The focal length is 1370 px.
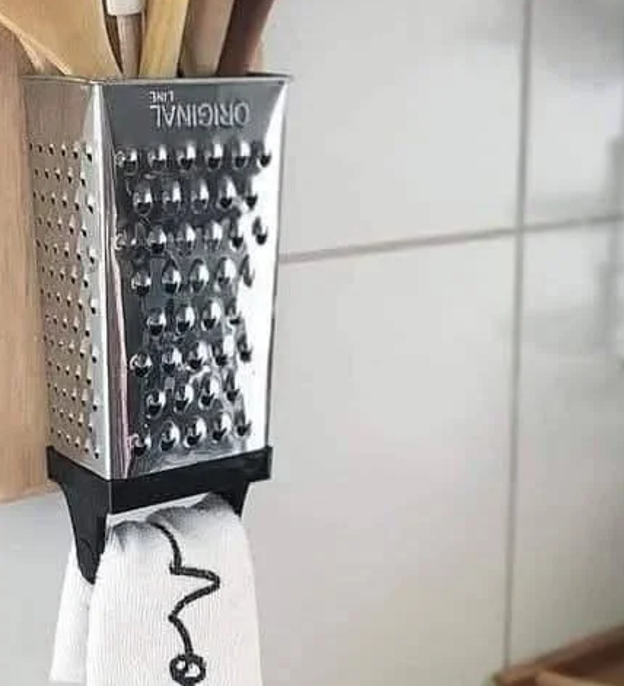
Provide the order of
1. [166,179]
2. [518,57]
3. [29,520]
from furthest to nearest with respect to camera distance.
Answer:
1. [518,57]
2. [29,520]
3. [166,179]

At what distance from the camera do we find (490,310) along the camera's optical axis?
0.89m

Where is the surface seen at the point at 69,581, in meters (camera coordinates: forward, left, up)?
(0.66, 0.12, -0.11)

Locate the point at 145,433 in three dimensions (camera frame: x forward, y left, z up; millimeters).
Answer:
(616, 74, -40)

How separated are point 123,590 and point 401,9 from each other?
14.9 inches

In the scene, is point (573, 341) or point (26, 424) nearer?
point (26, 424)

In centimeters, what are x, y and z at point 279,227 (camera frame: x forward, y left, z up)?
(67, 2, 6)

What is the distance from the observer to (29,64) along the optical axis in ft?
2.05

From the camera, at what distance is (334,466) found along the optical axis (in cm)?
82

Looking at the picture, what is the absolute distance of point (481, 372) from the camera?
89cm

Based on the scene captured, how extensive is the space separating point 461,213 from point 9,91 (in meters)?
0.33

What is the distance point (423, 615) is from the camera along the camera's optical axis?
90cm

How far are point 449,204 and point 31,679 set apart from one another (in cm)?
37

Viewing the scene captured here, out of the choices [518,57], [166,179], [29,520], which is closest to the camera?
[166,179]

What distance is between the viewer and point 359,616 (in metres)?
0.86

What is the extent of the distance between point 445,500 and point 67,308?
35 centimetres

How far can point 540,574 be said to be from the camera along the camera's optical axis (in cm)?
96

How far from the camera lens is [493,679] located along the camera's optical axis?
0.95m

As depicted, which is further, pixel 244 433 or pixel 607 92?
pixel 607 92

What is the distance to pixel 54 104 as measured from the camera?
0.60 m

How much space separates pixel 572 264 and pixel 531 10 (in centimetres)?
18

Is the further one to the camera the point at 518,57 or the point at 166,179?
the point at 518,57

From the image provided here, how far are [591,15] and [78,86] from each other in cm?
44
